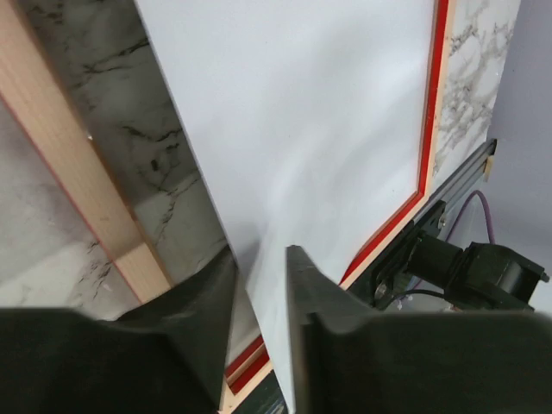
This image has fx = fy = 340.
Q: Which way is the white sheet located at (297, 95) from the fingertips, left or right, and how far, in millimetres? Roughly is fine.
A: right 18mm
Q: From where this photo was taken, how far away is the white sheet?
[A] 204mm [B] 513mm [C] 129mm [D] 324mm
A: [A] 204mm
